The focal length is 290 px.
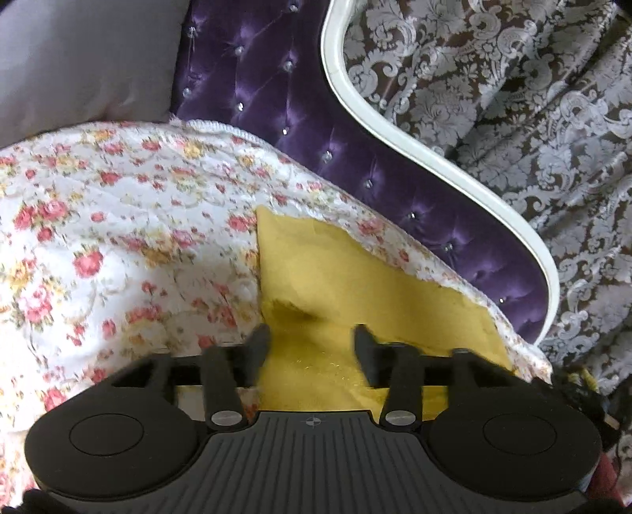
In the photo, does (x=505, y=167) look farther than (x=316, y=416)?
Yes

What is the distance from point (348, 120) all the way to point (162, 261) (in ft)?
1.415

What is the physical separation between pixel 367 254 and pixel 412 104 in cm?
35.9

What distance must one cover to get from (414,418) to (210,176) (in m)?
0.341

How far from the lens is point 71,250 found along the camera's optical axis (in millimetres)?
168

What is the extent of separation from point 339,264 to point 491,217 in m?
0.379

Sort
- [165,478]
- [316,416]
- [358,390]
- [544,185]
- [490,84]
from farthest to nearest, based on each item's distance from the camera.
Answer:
[544,185], [490,84], [358,390], [316,416], [165,478]

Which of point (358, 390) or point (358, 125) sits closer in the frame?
point (358, 390)

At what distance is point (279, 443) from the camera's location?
0.054 m

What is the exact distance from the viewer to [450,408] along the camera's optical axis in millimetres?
61

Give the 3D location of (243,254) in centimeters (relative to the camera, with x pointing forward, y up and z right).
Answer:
(27.5, 0.9, -6.6)

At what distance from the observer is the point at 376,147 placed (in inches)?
19.85

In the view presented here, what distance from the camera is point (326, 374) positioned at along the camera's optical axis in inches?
8.26

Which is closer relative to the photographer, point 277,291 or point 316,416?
point 316,416

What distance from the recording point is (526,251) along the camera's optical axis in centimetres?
50.6

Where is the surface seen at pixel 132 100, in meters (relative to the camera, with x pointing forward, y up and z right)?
(0.298, 0.221, -0.244)

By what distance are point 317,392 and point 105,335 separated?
5.88 inches

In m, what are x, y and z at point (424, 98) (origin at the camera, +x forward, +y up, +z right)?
(0.487, 0.326, 0.221)

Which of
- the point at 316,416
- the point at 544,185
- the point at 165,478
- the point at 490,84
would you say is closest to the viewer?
the point at 165,478

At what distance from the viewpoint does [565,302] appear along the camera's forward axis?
1.815ft

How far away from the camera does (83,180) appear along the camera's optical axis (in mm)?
213

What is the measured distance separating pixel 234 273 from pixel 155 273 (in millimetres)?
74

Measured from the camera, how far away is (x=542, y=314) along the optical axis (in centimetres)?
53.9
